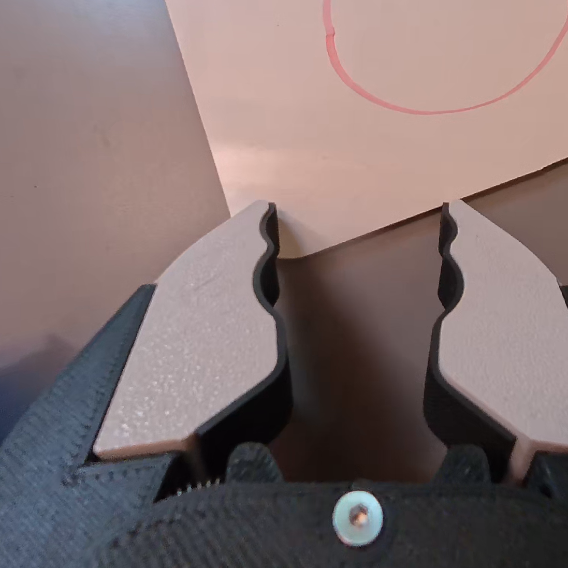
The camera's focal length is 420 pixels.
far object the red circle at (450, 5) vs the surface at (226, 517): the red circle at (450, 5)
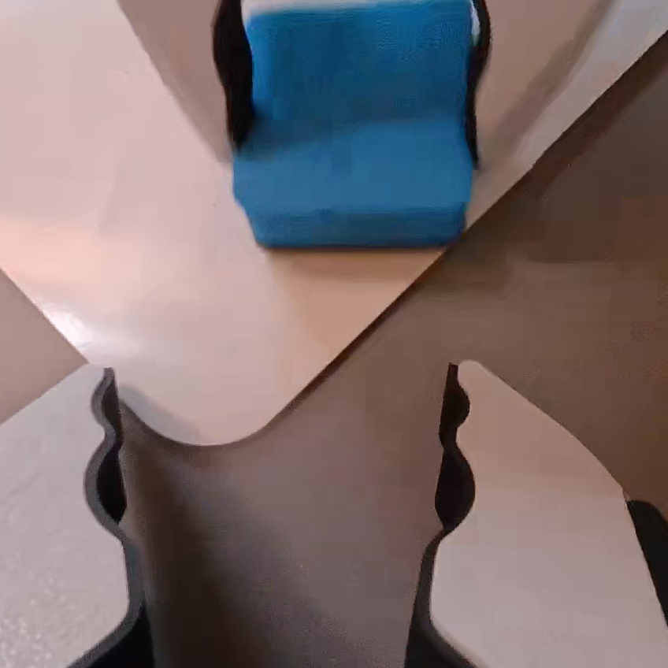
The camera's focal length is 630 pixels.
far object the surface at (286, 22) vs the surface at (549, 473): the surface at (286, 22)
